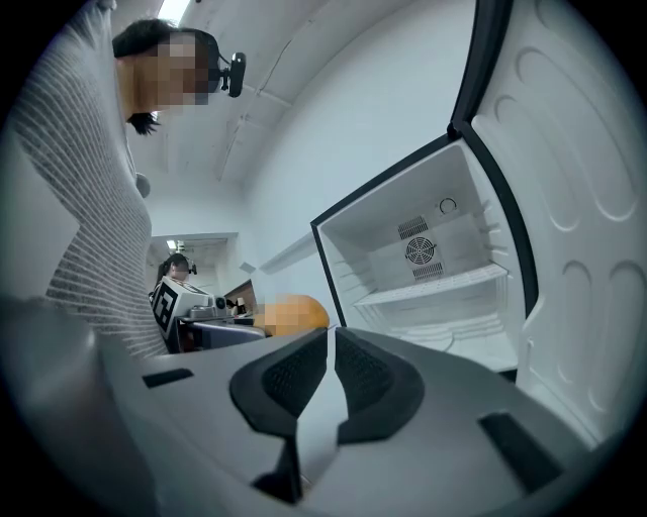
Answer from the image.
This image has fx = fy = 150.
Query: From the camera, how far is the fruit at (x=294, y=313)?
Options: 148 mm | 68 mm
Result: 148 mm
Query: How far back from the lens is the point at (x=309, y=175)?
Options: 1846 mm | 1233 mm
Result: 1233 mm
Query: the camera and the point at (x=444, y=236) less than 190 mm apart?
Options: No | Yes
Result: No
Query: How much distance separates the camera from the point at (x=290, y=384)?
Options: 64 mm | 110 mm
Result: 64 mm
